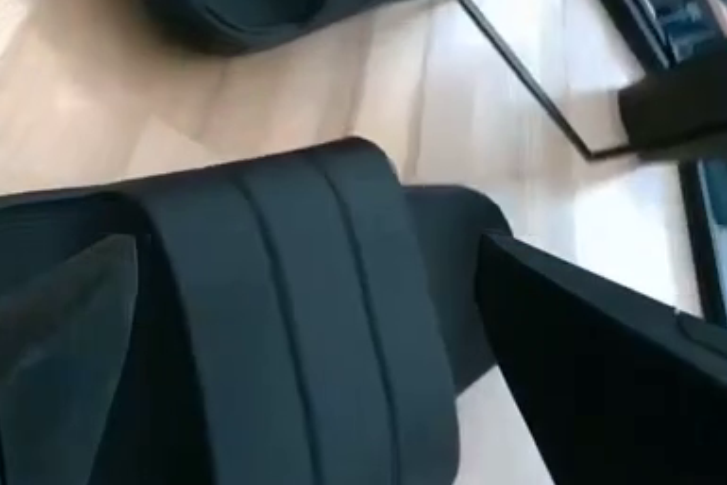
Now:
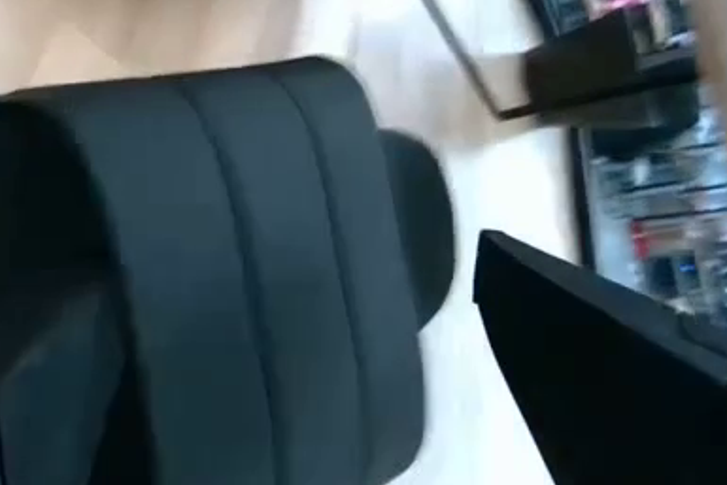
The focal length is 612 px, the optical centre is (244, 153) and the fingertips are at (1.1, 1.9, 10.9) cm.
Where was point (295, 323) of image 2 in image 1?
[331, 359]
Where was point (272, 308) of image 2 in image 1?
[308, 355]
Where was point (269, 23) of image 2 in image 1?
[332, 96]
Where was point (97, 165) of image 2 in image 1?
[168, 243]
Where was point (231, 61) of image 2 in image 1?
[289, 140]
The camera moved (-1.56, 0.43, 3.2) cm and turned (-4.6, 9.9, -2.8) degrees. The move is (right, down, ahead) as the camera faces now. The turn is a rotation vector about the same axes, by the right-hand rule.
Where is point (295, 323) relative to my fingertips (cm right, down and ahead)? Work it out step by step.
Same point in image 1: (331, 359)
Lens distortion: small
Corrected for the turn = (331, 359) rotated by (4.6, -9.9, 2.8) degrees = (215, 305)
Shift in x = 215 - 295 = -80 px
Pixels from centre = 215 - 244 = -29 px
Depth = (focal length * move right - pixels from centre * move ahead) / shift = (612 * (-1.56) - (-29) * 3.2) / (-80) = (-954.72 - (-92.8)) / (-80) = -861.92 / (-80) = 10.8 cm
Right of the camera = (x - centre x) * depth / focal length = (295 - 244) * 10.8 / 612 = 0.9 cm
Down from the camera = (y - centre y) * depth / focal length = (323 - 153) * 10.8 / 612 = 3.0 cm
From the fingertips = (right, down, depth) - fingertips = (0.9, 3.0, 10.8) - (1.1, 1.9, 10.9) = (-0.2, 1.1, -0.1) cm
If I closed now, would that point be between the fingertips? maybe
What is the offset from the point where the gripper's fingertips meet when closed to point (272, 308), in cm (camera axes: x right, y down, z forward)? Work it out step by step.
Same point in image 1: (308, 355)
Lens distortion: small
Corrected for the turn = (308, 355) rotated by (4.6, -9.9, 2.8) degrees = (193, 302)
Shift in x = 193 - 272 = -79 px
Pixels from centre = 193 - 244 = -51 px
Depth = (focal length * move right - pixels from centre * move ahead) / shift = (612 * (-1.56) - (-51) * 3.2) / (-79) = (-954.72 - (-163.2)) / (-79) = -791.52 / (-79) = 10.0 cm
Right of the camera = (x - centre x) * depth / focal length = (272 - 244) * 10.0 / 612 = 0.5 cm
Down from the camera = (y - centre y) * depth / focal length = (308 - 153) * 10.0 / 612 = 2.5 cm
From the fingertips = (right, down, depth) - fingertips = (0.5, 2.5, 10.0) - (1.1, 1.9, 10.9) = (-0.6, 0.6, -0.9) cm
If I closed now, would that point be between the fingertips? yes
